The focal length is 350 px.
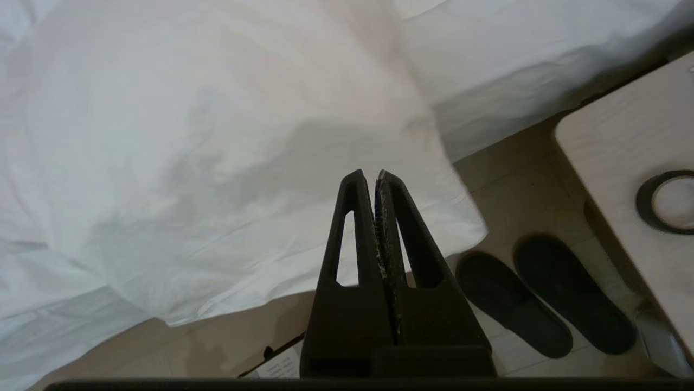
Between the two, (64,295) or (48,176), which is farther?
(64,295)

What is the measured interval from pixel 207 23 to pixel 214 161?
0.110 meters

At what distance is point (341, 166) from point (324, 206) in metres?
0.051

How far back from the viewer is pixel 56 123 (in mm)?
332

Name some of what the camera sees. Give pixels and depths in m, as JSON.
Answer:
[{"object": "floor", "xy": [505, 218], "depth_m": 0.845}, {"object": "duvet", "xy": [206, 140], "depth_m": 0.288}, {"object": "pale desk", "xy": [612, 140], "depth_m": 0.331}]

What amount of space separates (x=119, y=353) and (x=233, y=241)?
1.118 meters

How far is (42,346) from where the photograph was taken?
1.999ft

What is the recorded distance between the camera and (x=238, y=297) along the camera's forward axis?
40.6 centimetres

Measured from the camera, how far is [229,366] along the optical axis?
1016 mm

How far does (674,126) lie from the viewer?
0.318 meters

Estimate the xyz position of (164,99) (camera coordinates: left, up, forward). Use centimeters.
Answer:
(15.5, 8.2, 29.5)

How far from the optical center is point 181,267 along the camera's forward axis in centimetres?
36.9

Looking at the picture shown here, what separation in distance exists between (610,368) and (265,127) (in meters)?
0.919

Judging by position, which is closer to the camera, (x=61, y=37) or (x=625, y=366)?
(x=61, y=37)

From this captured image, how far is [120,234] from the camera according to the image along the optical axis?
346mm

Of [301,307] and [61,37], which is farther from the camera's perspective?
[301,307]

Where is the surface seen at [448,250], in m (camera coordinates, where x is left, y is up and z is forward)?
(-0.089, -0.047, 0.314)

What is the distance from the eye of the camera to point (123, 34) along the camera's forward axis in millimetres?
318
